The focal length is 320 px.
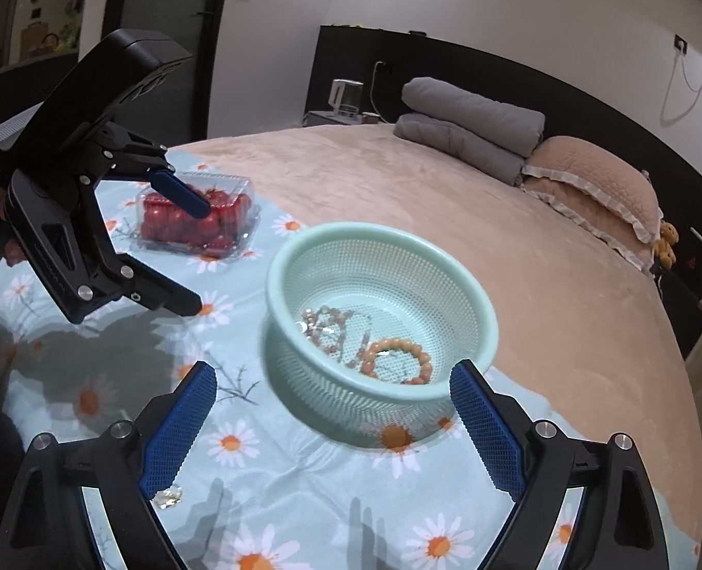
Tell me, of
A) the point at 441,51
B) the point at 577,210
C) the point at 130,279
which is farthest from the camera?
the point at 441,51

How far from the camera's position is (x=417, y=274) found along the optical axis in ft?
1.167

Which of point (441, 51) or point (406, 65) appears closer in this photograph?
point (441, 51)

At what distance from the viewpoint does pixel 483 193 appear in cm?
86.3

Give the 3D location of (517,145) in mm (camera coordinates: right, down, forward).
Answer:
(686, -557, 1067)

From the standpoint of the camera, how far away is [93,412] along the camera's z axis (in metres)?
0.178

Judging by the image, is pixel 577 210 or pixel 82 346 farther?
pixel 577 210

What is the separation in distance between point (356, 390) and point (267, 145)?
2.590 ft

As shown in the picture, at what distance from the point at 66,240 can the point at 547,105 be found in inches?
71.10

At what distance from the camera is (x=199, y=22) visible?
1.149 meters

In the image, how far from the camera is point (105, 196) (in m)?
0.423

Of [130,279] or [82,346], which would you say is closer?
[130,279]

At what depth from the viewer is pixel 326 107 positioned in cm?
187.7

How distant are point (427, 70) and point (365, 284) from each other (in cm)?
173.3

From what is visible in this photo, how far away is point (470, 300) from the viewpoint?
30.6 centimetres

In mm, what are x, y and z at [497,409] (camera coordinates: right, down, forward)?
(46, 39, 86)

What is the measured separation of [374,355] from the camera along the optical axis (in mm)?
298

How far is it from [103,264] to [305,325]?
21.8 centimetres

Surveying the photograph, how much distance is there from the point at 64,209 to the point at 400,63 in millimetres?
2021

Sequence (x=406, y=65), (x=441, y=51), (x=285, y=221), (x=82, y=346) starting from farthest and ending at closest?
(x=406, y=65)
(x=441, y=51)
(x=285, y=221)
(x=82, y=346)

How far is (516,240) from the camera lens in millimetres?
639

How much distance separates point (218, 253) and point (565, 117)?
5.506 ft

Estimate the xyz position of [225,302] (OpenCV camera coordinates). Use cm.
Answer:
(-13.1, 1.9, 31.2)
